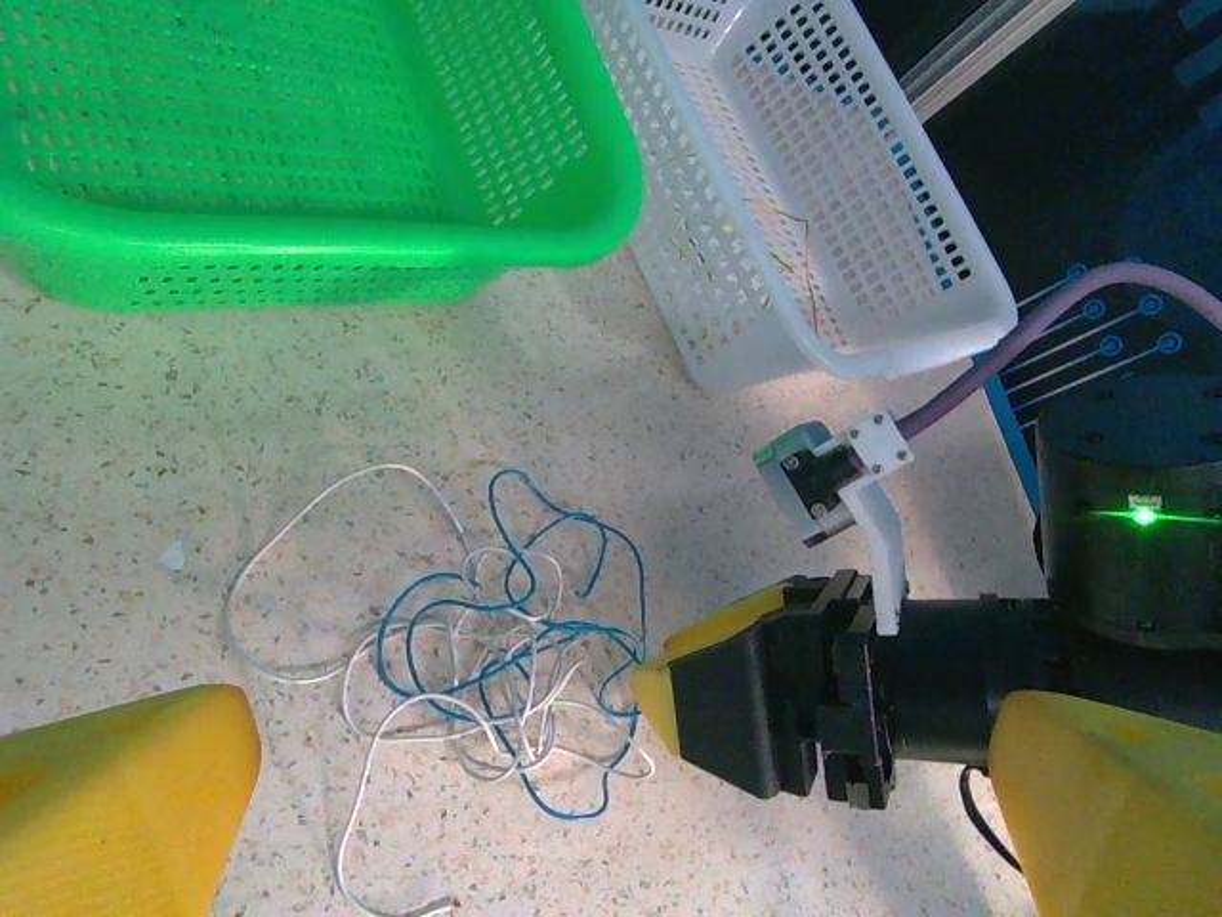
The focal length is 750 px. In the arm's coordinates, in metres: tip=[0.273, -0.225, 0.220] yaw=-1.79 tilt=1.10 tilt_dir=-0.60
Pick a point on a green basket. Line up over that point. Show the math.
Green basket: pixel (205, 153)
Spot straight below the gripper: (252, 803)
Offset right in the picture ≈ -0.078 m
Offset up in the picture ≈ 0.251 m
Picture right, in the arm's axes = (cos(yaw), sin(yaw)) = (cos(-1.79), sin(-1.79)) = (-0.217, -0.976)
Picture up, in the arm's axes = (-sin(yaw), cos(yaw)) = (0.976, -0.217)
Move = offset right × picture right + offset up × picture up = -0.078 × (-0.217, -0.976) + 0.251 × (0.976, -0.217) = (0.262, 0.022) m
Target = tip + move = (0.273, -0.225) + (0.262, 0.022) = (0.535, -0.203) m
Distance to move = √(0.262² + 0.022²) = 0.263 m
Lined up before moving (within 0.02 m)? 0.263 ≥ 0.02, so no
